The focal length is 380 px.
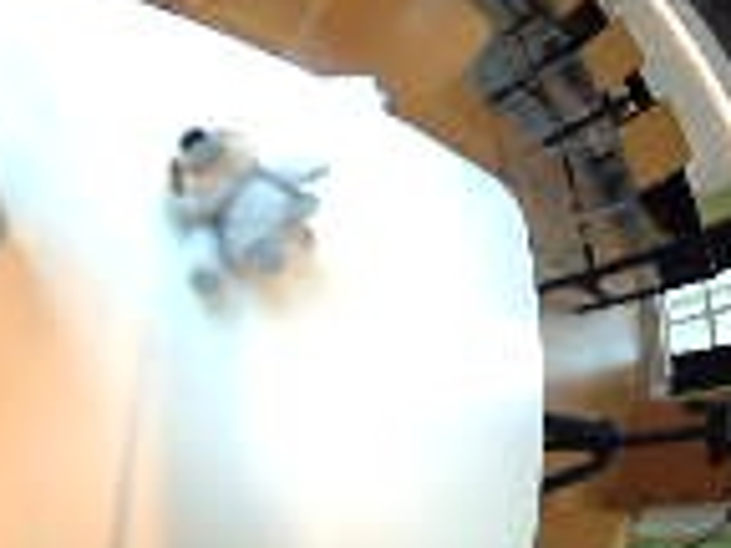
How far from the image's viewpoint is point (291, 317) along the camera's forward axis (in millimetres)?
364

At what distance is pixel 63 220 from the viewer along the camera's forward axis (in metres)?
0.255

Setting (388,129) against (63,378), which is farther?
(388,129)

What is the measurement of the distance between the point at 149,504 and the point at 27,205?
279mm

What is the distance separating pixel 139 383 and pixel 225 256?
0.138 meters

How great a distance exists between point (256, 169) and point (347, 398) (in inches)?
9.21

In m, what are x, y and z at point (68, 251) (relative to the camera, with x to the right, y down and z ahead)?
(-0.239, -0.023, 0.251)

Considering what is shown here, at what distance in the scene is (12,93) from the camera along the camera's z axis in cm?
25.6

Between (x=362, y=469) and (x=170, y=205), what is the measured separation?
31.9 cm

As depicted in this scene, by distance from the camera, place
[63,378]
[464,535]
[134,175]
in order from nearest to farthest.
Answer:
[63,378] → [134,175] → [464,535]

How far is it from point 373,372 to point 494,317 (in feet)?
0.799

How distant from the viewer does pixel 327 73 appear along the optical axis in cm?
87.7

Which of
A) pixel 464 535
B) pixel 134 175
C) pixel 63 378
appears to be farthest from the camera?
pixel 464 535

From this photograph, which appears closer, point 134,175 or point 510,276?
point 134,175

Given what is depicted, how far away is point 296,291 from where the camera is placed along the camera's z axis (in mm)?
376

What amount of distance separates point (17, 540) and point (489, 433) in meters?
0.529

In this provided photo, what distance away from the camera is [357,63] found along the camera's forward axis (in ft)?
2.823

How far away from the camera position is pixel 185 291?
0.305 meters

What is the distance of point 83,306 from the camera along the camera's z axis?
245mm

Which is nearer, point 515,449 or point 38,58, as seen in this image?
point 38,58

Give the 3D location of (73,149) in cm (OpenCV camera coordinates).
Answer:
(-26.5, -12.7, 28.1)

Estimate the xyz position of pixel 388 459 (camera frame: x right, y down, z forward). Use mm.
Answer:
(32, 190, 382)

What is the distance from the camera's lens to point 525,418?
0.560 m
